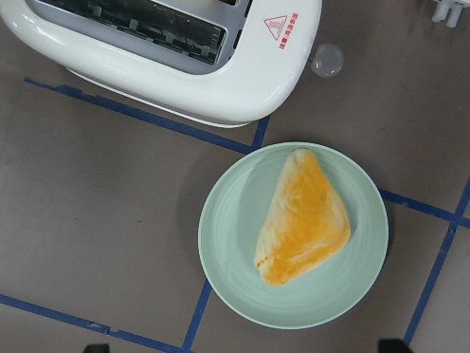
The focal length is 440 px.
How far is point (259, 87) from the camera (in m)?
0.303
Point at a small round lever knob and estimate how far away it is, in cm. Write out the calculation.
Location: (328, 59)
Endpoints: (312, 60), (343, 60)
Span in the image = 343 − 312 = 31 px
True span ≈ 2.3 cm
Depth = focal length × true span ÷ span in the image = 440 × 2.3 ÷ 31 = 32.6 cm
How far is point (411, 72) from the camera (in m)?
0.458
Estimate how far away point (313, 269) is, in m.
0.477
